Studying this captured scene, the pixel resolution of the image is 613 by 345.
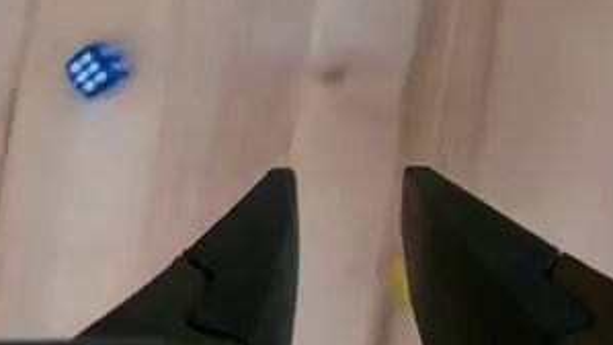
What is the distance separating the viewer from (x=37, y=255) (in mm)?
226

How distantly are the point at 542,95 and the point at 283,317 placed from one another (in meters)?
0.140

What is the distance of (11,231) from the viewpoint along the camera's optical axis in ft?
0.739

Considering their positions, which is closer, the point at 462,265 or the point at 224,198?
the point at 462,265

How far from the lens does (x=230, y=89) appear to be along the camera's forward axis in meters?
0.210

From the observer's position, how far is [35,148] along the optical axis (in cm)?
22.0

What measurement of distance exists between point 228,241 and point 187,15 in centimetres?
14.2

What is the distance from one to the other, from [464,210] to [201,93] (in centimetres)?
13.6

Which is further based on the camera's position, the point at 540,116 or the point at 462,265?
the point at 540,116

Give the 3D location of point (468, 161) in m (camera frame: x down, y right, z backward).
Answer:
(-0.004, 0.049, -0.206)

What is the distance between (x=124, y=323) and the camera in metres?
0.064

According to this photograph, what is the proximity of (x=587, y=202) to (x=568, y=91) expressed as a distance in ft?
0.111

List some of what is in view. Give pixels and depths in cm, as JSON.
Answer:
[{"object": "tiny blue die", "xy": [93, 68], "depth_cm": 20.0}]

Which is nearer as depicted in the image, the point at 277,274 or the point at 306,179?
the point at 277,274

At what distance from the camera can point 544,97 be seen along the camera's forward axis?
0.660 feet

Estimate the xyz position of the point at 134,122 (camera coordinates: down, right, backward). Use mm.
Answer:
(-16, -55, -215)

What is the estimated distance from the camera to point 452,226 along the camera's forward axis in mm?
84

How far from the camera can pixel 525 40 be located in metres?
0.199
